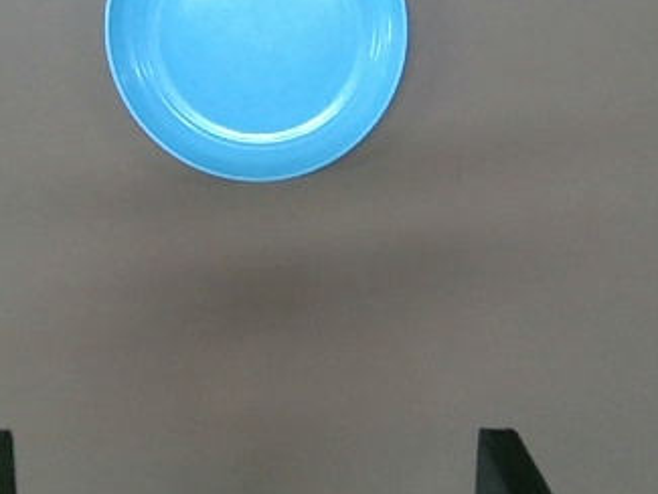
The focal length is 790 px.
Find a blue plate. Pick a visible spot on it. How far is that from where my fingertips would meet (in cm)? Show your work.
Where the fingertips would meet: at (248, 447), depth ~ 16.4 cm
Blue plate: at (258, 21), depth ~ 52.9 cm
Ahead = object depth - fingertip depth = 52.9 - 16.4 = 36.5 cm
Right of the fingertips ~ -1.6 cm
Down from the fingertips ~ -14.9 cm
Total distance = sqrt(ahead**2 + right**2 + down**2) = sqrt(36.5**2 + (-1.6)**2 + (-14.9)**2) = 39.5 cm
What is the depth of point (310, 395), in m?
0.589
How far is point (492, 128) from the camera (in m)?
0.548
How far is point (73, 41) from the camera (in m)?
0.537
